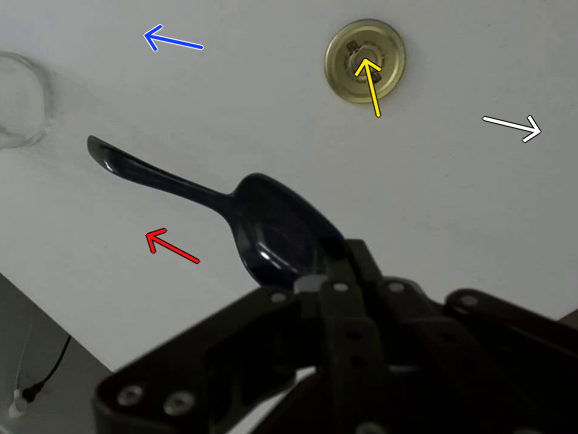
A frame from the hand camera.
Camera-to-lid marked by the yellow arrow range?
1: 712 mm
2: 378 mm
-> 2
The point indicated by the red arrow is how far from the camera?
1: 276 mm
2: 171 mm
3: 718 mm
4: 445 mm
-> 4
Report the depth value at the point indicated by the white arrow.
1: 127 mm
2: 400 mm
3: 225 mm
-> 2
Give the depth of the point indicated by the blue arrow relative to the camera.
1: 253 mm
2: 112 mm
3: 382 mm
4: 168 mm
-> 3
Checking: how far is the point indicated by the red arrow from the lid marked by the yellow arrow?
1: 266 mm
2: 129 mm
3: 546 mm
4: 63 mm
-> 1
